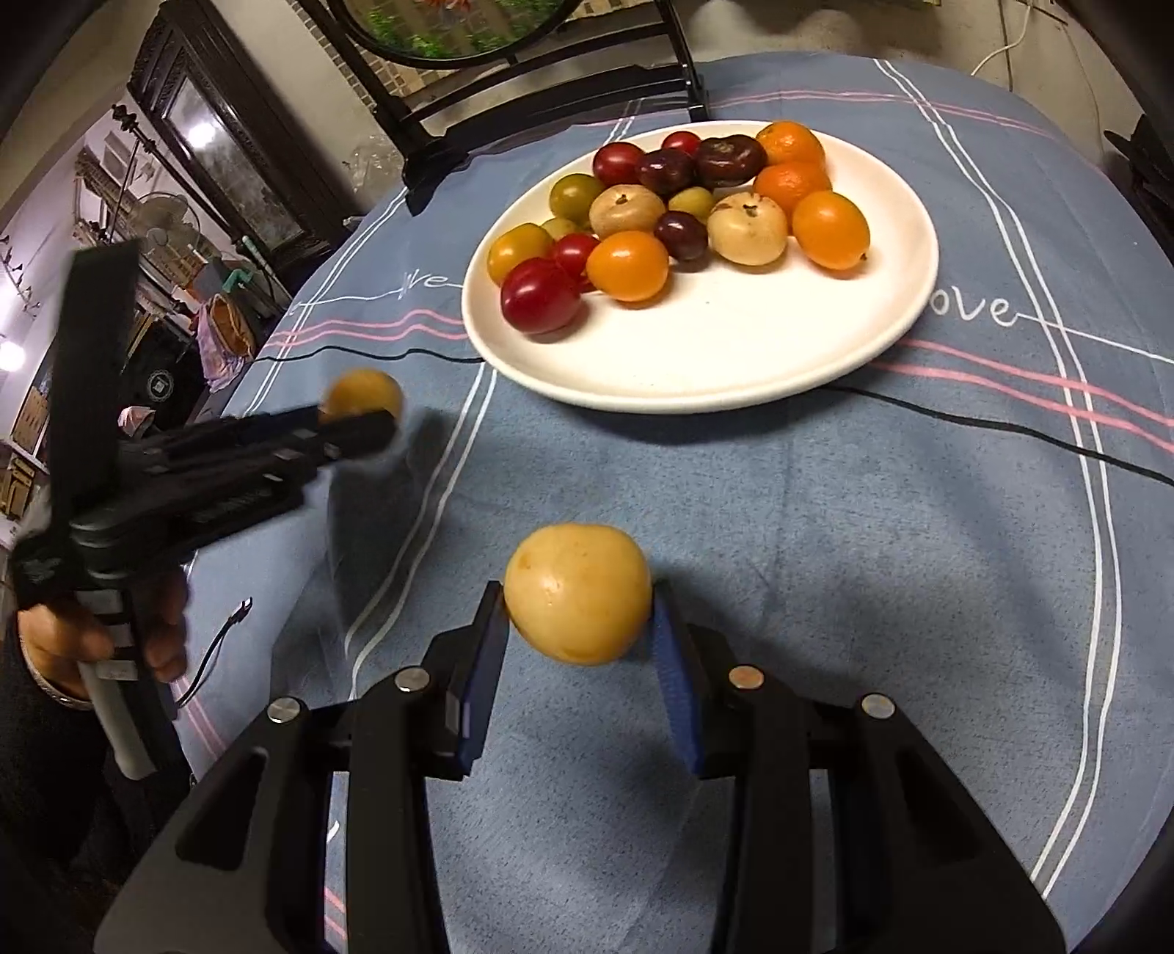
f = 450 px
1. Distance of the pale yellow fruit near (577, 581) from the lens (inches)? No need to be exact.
About 4 in.
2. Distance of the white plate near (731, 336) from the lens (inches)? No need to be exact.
About 7 in.
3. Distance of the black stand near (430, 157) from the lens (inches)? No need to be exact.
About 17 in.
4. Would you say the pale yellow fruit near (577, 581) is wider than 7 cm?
No.
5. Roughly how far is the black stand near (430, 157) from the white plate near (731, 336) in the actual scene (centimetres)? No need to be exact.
About 50 cm.
